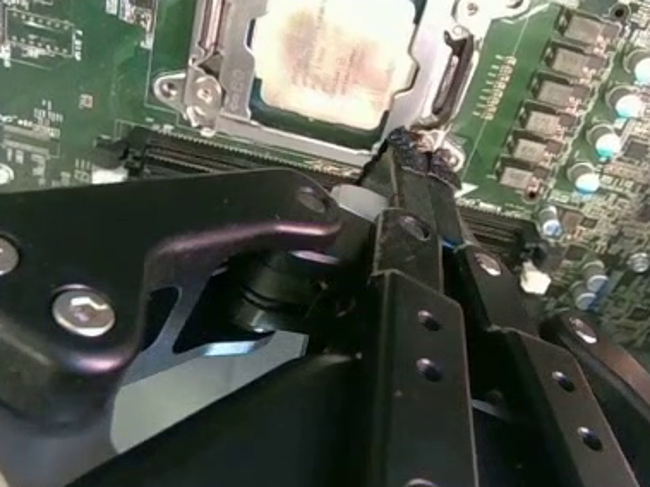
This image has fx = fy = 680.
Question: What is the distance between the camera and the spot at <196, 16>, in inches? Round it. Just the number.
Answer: 8

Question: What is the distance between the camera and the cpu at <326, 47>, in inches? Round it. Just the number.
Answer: 8

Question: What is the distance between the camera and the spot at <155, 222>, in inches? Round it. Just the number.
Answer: 3

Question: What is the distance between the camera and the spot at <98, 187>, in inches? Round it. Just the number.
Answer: 3

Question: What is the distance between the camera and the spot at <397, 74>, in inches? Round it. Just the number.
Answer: 8

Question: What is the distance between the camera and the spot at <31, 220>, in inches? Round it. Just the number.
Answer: 3

